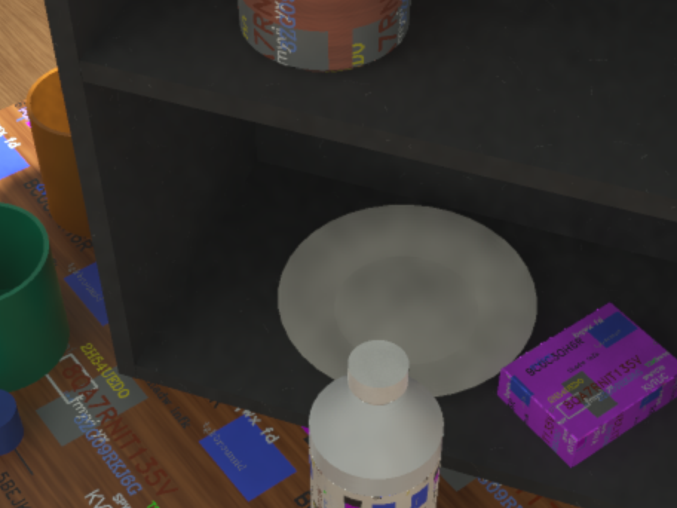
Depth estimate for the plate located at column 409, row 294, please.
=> Looks like 84cm.
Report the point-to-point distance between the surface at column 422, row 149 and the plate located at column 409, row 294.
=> 26cm or so.
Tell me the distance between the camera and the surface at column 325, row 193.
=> Estimated at 91cm.
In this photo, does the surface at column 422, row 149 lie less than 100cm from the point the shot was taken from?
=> yep
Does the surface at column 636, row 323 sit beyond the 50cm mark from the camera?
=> yep
